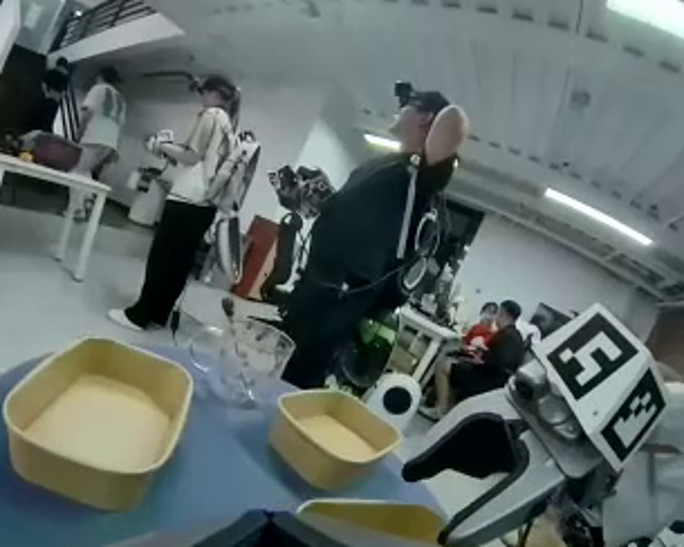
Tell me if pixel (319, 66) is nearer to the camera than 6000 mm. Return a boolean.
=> true
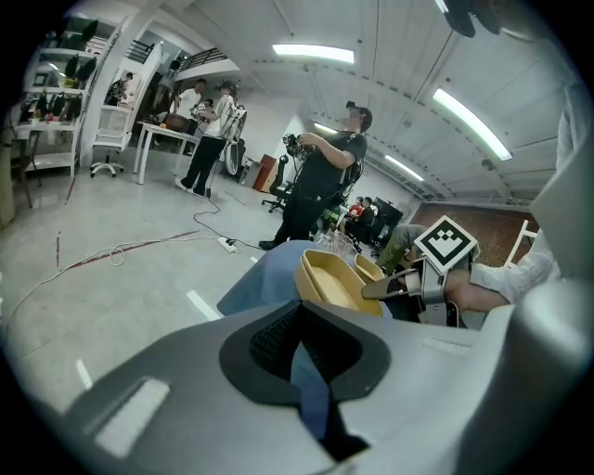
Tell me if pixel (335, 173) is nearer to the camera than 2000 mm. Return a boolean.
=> true
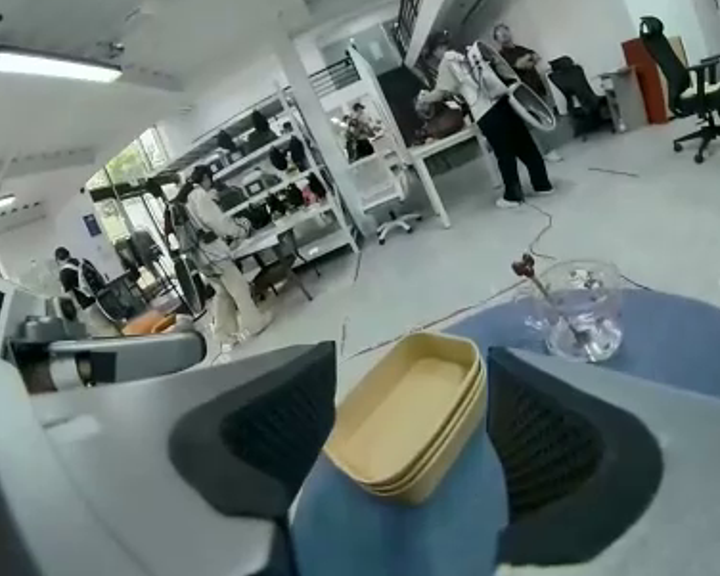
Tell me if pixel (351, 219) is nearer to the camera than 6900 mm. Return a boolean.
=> true
